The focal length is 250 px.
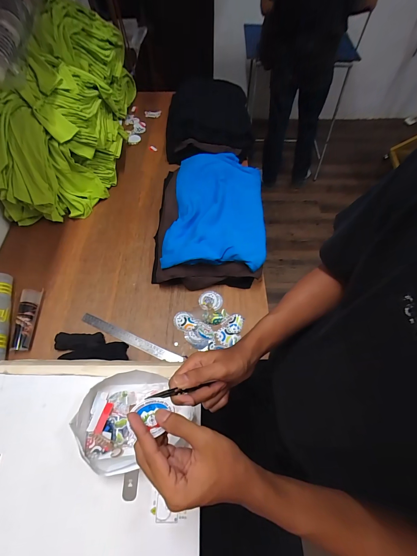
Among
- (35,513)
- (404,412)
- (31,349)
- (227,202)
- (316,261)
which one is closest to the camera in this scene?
(404,412)

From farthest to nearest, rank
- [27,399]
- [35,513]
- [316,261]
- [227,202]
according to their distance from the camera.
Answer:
[316,261] > [227,202] > [27,399] > [35,513]

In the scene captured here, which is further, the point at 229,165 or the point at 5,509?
the point at 229,165

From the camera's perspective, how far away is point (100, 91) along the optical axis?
35.85 inches

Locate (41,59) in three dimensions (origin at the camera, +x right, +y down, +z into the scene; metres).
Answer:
(-0.509, -0.666, 0.777)

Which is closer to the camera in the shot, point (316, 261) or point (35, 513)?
point (35, 513)

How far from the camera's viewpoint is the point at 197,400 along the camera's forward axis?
340mm

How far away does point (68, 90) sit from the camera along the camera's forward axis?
79.5 cm

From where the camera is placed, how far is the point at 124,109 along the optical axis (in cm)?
119.1

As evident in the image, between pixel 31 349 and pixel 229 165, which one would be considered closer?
pixel 31 349

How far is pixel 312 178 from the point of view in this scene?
235.2 cm

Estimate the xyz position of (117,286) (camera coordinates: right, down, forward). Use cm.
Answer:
(-28.5, 2.7, 80.0)

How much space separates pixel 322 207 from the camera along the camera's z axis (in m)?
2.158

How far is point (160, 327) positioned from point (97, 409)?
0.963ft

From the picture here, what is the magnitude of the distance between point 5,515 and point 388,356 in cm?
62.6

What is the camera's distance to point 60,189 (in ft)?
2.889

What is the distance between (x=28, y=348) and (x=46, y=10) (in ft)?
3.539

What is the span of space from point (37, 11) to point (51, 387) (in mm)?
1152

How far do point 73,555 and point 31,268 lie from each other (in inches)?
28.41

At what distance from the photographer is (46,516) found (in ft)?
1.370

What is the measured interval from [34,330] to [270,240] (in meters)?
1.596

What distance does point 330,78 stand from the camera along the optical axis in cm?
196.9

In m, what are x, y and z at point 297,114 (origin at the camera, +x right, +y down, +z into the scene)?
(0.823, -1.507, 2.354)
